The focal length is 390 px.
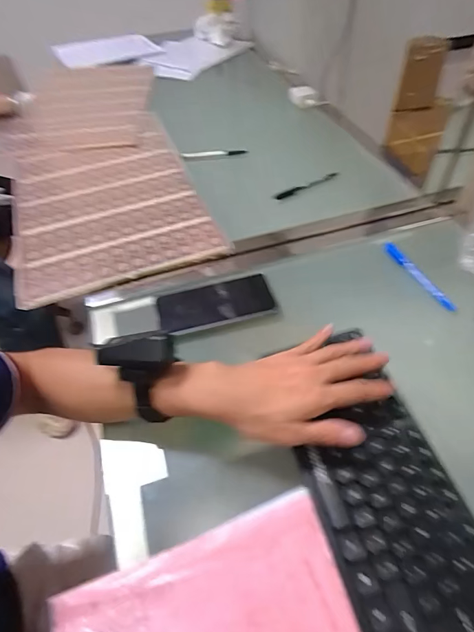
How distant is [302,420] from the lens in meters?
0.343

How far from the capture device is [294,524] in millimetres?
344

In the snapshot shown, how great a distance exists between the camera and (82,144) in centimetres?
80.9

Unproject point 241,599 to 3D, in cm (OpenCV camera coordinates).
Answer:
(0.3, 22.9, 31.2)

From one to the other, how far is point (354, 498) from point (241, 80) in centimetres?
113.0

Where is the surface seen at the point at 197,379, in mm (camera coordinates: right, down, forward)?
(-37, 59, 360)

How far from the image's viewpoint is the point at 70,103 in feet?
3.243

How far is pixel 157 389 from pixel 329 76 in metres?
1.317

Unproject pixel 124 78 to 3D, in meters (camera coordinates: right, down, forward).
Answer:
(-0.299, -0.635, 1.055)

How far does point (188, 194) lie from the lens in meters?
0.683

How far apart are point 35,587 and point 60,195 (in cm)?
58.8

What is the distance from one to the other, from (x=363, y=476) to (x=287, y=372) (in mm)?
115

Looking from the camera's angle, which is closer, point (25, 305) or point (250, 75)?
point (25, 305)

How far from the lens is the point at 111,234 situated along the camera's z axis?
62.9 cm

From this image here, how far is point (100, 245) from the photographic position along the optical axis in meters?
0.607

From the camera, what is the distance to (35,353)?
418mm

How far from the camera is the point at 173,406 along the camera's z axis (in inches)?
14.26

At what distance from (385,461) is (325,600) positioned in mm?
123

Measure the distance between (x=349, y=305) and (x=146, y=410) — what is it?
0.310 metres

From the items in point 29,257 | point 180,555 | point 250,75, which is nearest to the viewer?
point 180,555

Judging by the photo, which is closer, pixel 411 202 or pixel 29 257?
pixel 29 257

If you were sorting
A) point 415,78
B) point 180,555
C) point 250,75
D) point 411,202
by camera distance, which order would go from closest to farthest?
point 180,555 < point 411,202 < point 250,75 < point 415,78

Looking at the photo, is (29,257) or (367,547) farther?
(29,257)
